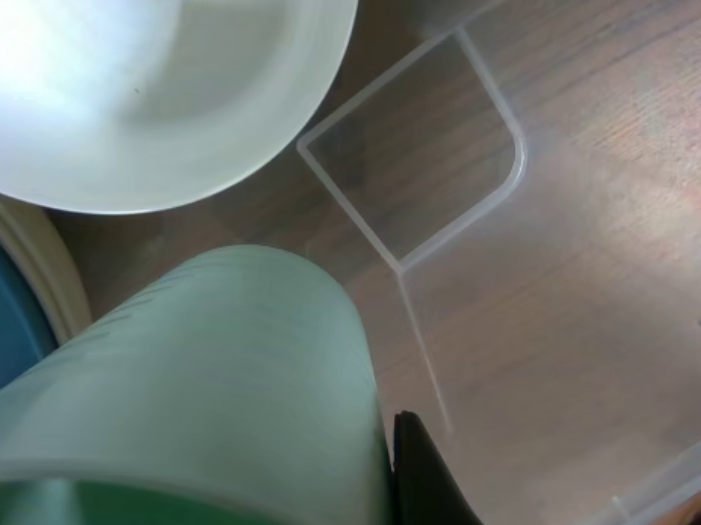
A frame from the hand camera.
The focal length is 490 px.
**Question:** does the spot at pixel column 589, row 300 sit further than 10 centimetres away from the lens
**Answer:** yes

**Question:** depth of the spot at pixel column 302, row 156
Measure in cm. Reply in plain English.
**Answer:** The camera is separated from the spot at pixel column 302, row 156 by 19.4 centimetres.

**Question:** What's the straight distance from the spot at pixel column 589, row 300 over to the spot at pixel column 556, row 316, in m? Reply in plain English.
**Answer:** The real-world distance between the spot at pixel column 589, row 300 and the spot at pixel column 556, row 316 is approximately 0.018 metres.

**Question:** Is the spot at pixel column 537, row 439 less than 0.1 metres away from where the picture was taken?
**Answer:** no

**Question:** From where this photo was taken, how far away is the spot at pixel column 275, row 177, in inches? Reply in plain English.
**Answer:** The depth of the spot at pixel column 275, row 177 is 7.7 inches.

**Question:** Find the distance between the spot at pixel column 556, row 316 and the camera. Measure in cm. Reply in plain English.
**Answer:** The spot at pixel column 556, row 316 appears at a camera distance of 23.8 centimetres.

